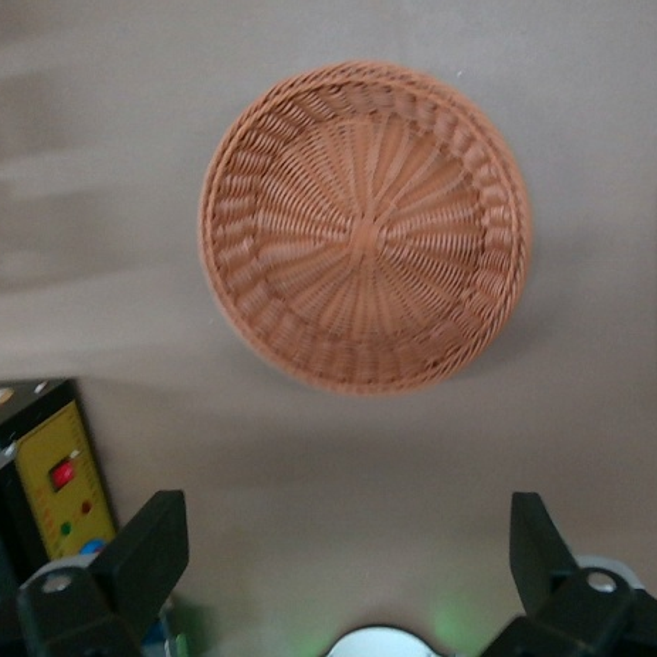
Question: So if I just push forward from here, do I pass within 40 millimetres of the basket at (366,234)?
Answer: no

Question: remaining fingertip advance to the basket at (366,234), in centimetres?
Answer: 38.4 centimetres

